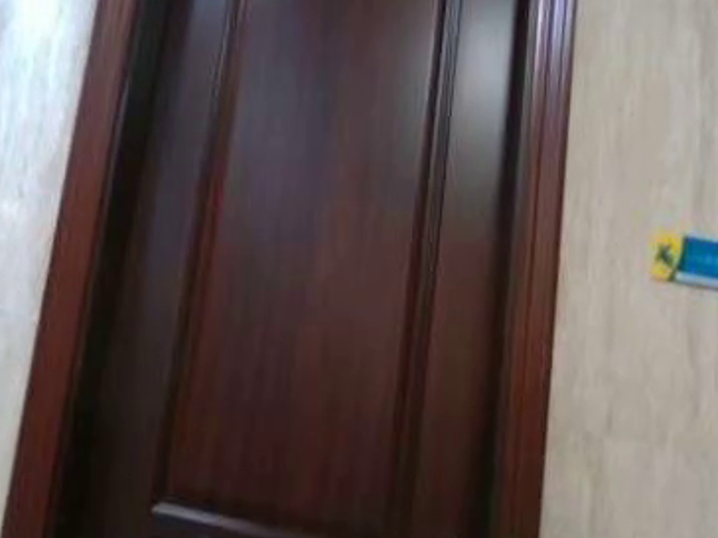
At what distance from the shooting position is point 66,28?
1.116 m

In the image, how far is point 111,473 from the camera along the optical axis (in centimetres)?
104.7

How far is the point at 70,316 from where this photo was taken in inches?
38.88

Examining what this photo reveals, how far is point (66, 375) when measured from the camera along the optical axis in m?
0.970

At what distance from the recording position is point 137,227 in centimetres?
113.3

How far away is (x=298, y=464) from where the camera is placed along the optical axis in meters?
1.058

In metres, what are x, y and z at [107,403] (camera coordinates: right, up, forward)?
(-0.433, -0.172, 1.069)

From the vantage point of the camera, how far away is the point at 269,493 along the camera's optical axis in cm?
104.7

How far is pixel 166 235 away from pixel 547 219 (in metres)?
0.647

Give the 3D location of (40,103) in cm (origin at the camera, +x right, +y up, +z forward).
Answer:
(-54.5, 21.1, 108.8)

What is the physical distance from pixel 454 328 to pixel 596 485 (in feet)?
0.959

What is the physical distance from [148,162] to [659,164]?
87.4 centimetres

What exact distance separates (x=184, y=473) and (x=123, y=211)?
1.149 ft

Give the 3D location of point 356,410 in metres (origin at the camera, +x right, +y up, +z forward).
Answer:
(-0.007, -0.180, 1.076)

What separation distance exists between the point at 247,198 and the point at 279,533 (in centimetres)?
44.3

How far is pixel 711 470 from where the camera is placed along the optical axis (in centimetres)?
98.2

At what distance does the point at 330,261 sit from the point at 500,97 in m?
0.379

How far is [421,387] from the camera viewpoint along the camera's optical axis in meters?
1.084

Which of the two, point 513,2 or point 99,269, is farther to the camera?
point 513,2

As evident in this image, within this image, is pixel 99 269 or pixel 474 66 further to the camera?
pixel 474 66
